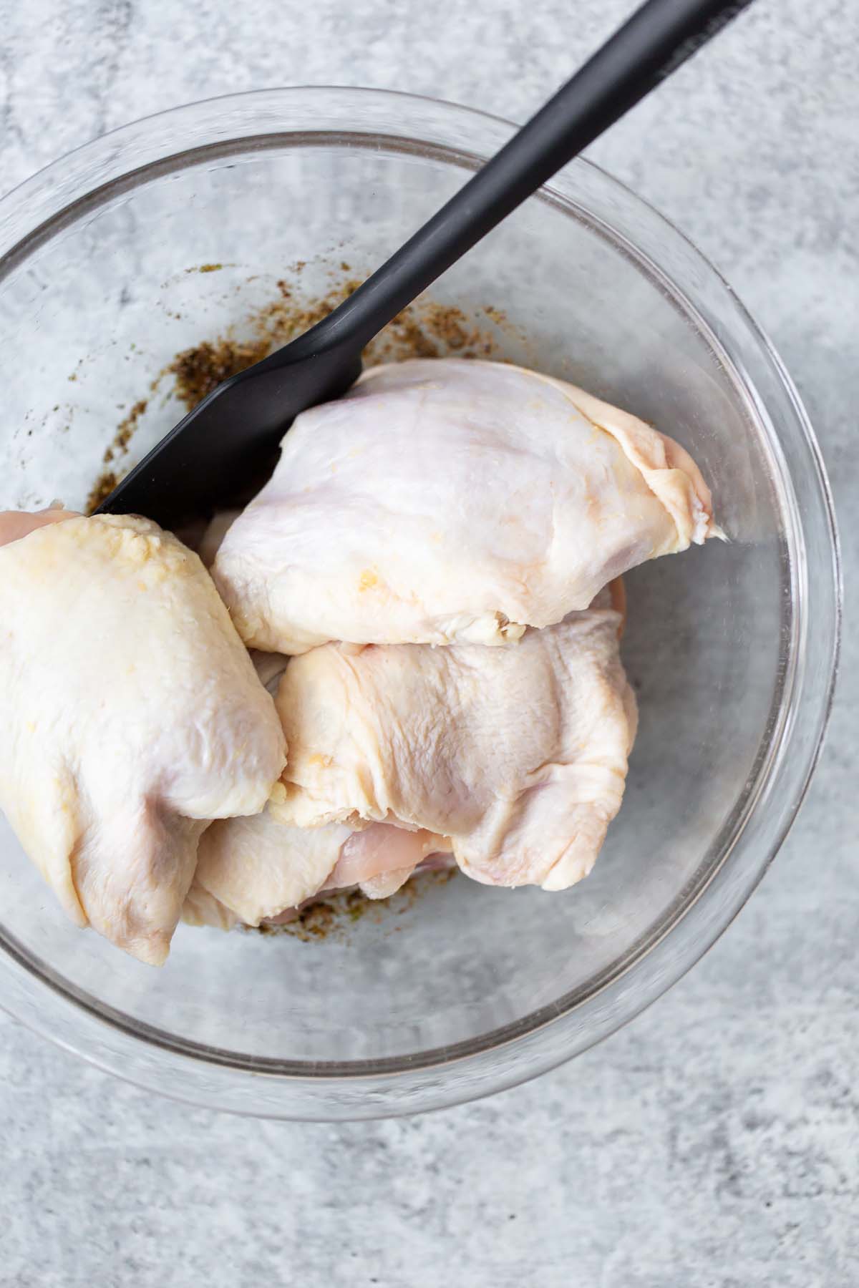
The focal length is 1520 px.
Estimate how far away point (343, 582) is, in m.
0.394
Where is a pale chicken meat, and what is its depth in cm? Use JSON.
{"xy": [452, 509], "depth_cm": 38.8}
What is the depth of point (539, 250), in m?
0.446
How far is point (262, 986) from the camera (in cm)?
46.2
